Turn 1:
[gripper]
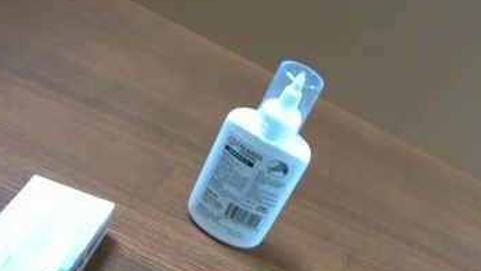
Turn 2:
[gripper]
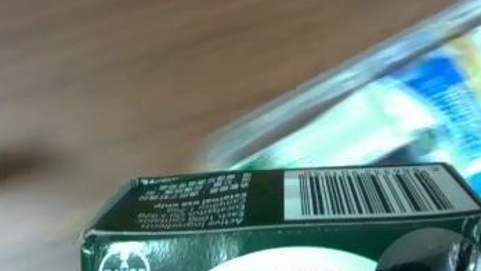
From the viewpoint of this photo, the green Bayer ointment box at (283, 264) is 6.6 centimeters away.
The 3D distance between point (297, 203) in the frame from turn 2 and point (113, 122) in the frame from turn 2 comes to 28.4 centimeters.
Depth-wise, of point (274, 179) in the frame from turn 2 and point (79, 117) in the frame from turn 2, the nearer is point (274, 179) in the frame from turn 2.
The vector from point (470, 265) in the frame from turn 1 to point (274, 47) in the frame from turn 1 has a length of 36.2 centimeters.
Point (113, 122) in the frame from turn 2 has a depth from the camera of 33.8 centimeters.
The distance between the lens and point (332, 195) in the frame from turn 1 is 44.1 centimeters.
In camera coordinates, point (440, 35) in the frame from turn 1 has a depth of 54.1 centimeters.
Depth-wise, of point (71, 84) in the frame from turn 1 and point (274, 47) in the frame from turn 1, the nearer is point (71, 84) in the frame from turn 1.
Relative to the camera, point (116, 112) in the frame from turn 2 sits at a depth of 33.9 centimeters.
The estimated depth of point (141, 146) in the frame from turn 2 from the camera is 33.4 centimeters.
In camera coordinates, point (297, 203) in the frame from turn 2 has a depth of 7.2 centimeters.
